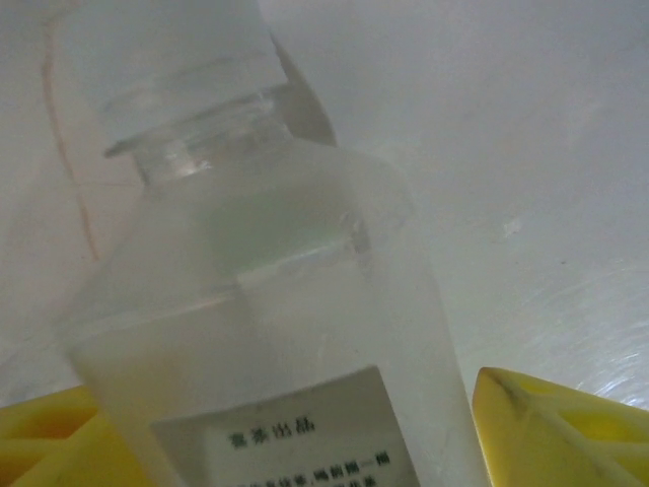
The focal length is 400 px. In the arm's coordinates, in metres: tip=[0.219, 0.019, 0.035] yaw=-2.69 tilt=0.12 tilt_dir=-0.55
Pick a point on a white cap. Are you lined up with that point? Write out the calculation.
White cap: at (156, 63)
Where the gripper would land: (333, 332)
Offset right in the picture ≈ -0.041 m
Offset up in the picture ≈ 0.071 m
Picture right, in the arm's axes = (cos(yaw), sin(yaw)) = (cos(-2.69), sin(-2.69)) = (-0.900, -0.436)
Picture up, in the arm's axes = (-sin(yaw), cos(yaw)) = (0.436, -0.900)
Move = offset right · picture right + offset up · picture up = -0.041 · (-0.900, -0.436) + 0.071 · (0.436, -0.900) = (0.068, -0.046) m
New position = tip + move = (0.219, 0.019) + (0.068, -0.046) = (0.287, -0.027) m
Distance to move = √(0.068² + (-0.046)²) = 0.082 m
Lined up (within 0.02 m)? 0.082 ≥ 0.02, so no
